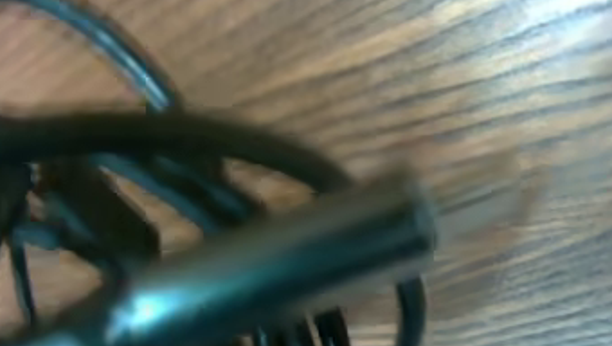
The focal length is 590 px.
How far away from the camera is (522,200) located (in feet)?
0.543

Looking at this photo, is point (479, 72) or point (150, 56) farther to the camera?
point (150, 56)

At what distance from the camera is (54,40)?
247 mm

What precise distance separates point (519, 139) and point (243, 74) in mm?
95

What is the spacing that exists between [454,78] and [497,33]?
17 mm

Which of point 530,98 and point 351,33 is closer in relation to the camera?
point 530,98

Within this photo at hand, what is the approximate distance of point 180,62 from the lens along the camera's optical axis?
0.218 metres

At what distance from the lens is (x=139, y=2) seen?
222mm

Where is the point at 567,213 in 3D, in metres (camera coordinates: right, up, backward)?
(0.075, -0.011, -0.160)

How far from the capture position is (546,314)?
167 millimetres

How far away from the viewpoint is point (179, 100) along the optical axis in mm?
219

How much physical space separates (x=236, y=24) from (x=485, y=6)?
0.274 feet

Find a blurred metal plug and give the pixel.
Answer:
(267,256)

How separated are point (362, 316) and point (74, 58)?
0.150m

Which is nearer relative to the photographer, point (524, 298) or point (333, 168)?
point (524, 298)

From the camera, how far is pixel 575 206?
0.158 meters

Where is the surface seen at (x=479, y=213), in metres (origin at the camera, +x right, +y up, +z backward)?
(0.053, -0.012, -0.173)

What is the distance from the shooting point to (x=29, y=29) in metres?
0.252
